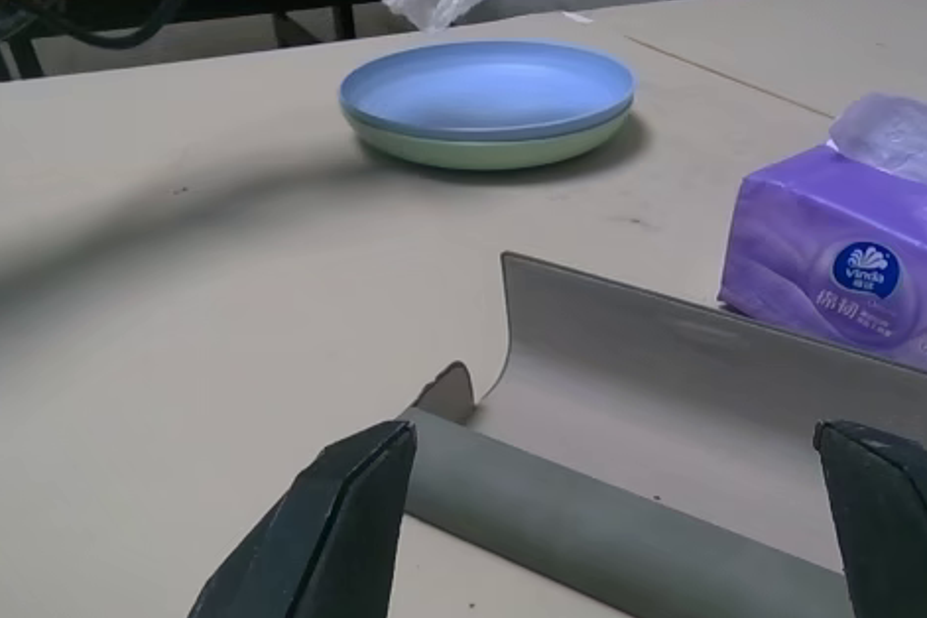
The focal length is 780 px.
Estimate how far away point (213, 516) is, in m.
0.243
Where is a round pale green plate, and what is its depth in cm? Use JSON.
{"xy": [459, 156], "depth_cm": 45.9}
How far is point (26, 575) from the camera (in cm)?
22.2
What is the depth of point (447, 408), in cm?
27.1
